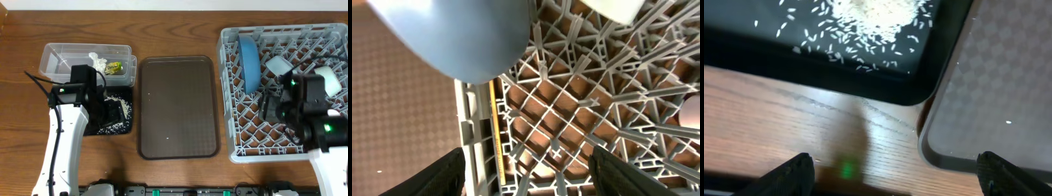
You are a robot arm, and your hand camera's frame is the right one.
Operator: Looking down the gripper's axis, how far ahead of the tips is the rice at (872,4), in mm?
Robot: 130 mm
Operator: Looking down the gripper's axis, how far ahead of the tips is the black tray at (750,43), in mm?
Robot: 119 mm
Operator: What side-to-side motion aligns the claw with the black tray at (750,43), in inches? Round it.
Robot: Left: 5 in
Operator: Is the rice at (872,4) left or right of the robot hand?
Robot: Left
